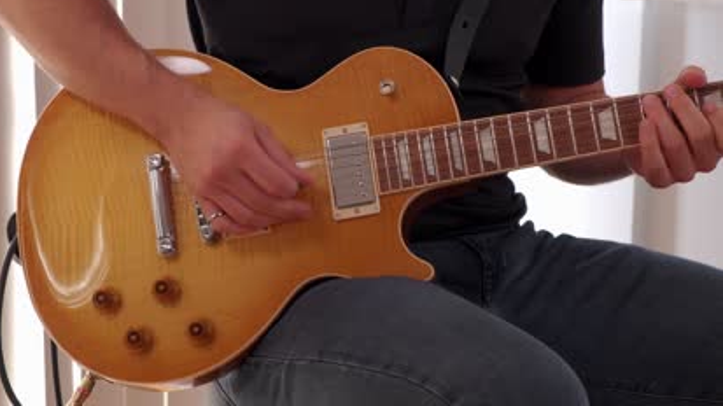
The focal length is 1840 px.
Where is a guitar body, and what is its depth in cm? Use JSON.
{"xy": [203, 275], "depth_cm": 161.5}
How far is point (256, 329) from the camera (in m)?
1.582
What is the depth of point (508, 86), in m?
1.787
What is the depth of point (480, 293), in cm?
171.6
